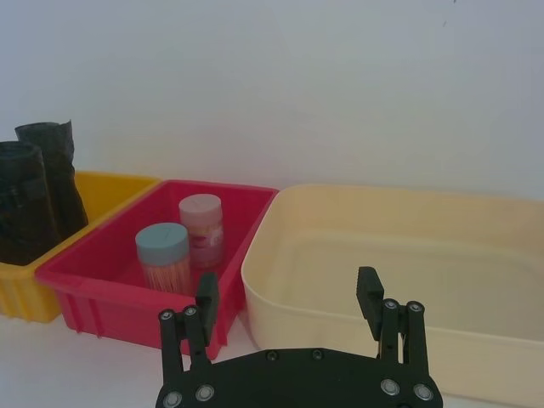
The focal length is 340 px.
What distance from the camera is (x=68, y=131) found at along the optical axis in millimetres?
430

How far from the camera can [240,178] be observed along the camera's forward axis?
56.3 cm

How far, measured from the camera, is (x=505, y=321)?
342 mm

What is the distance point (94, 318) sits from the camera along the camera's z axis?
1.003 ft

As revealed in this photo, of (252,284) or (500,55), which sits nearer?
(252,284)

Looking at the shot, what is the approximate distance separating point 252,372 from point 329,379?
0.95 inches

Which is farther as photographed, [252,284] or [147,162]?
[147,162]

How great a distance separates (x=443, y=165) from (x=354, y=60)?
0.198m

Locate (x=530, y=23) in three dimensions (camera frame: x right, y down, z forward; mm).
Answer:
(311, -217, 400)

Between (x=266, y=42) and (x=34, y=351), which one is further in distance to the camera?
(x=266, y=42)

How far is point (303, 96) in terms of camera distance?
0.489m

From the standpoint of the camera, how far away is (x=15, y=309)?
0.334 m

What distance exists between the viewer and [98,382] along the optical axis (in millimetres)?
278

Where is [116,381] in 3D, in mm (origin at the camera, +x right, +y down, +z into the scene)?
(-131, 149, 279)

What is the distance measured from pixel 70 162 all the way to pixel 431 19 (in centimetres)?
50.1

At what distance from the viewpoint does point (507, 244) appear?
0.446 meters

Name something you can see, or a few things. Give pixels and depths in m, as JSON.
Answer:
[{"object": "cream bin", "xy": [280, 289], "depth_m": 0.387}]

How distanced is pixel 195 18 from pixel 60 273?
38.0 cm
